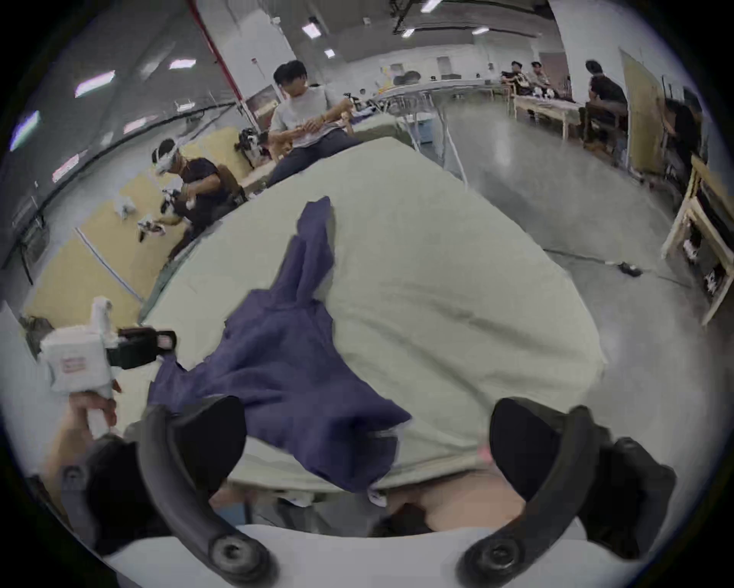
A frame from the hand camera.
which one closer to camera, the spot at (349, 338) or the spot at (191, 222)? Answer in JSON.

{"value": "spot at (349, 338)"}

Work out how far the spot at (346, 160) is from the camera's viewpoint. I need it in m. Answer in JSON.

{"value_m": 0.793}

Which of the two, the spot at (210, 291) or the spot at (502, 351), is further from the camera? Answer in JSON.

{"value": "spot at (210, 291)"}

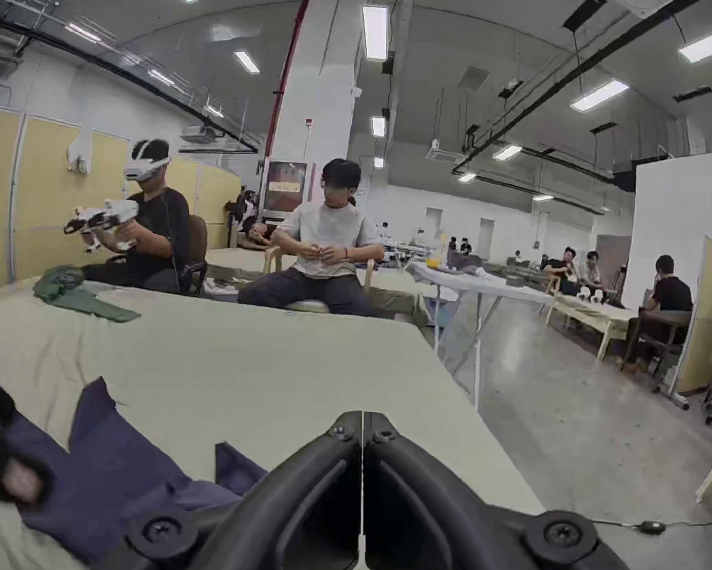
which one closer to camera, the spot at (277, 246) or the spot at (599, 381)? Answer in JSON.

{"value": "spot at (277, 246)"}

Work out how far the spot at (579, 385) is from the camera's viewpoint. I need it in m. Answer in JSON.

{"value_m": 1.710}

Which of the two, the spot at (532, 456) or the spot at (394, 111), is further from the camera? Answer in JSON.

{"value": "spot at (394, 111)"}

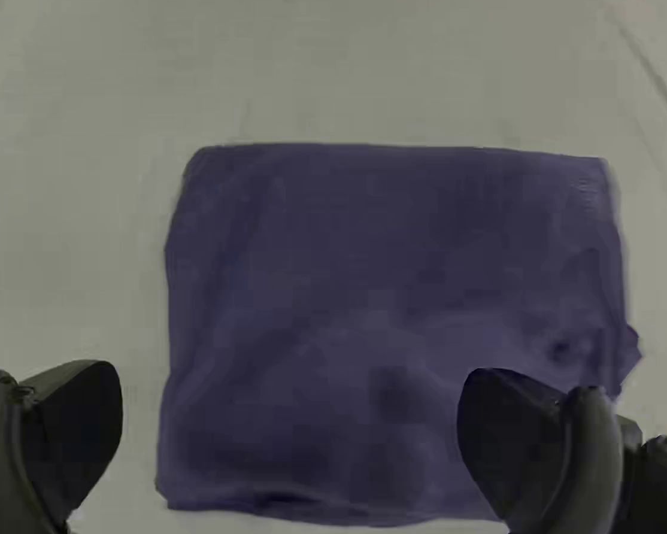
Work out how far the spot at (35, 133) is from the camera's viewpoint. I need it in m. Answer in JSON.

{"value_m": 0.209}

